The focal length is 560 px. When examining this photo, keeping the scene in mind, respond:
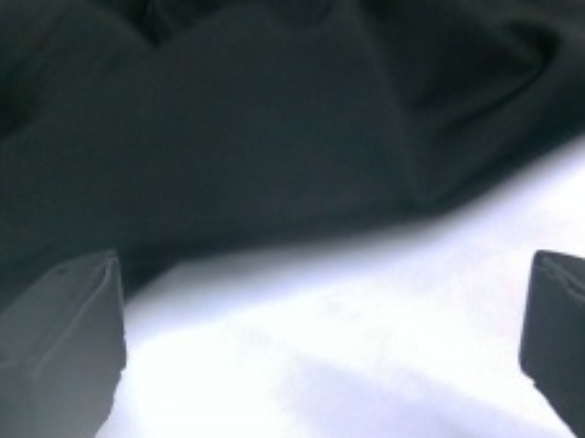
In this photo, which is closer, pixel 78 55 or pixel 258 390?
pixel 258 390

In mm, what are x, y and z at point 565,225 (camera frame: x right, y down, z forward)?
(74, 2, 154)

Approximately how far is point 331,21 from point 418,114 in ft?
0.12

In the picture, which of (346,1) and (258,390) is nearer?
(258,390)

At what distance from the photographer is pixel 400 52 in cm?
17.4

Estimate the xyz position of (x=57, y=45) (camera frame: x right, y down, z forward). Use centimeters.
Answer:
(-7.9, -5.9, 18.9)

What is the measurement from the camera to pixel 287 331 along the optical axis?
142mm

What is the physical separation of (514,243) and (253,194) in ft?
0.23

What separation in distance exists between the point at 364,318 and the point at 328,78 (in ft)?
0.22

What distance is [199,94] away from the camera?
16.2 cm

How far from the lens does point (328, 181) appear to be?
154 mm

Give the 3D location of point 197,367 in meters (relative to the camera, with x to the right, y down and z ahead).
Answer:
(-0.024, 0.037, 0.139)

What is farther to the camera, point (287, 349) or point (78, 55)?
point (78, 55)

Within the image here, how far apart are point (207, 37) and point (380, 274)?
0.09 metres

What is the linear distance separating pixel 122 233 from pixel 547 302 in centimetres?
10.6

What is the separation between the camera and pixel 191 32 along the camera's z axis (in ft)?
0.57

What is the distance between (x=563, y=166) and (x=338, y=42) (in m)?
0.07

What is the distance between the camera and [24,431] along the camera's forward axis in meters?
0.06

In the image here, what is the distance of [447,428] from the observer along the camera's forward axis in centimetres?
12.3

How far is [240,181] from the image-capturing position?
0.15m

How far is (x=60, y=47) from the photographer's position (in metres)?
0.19
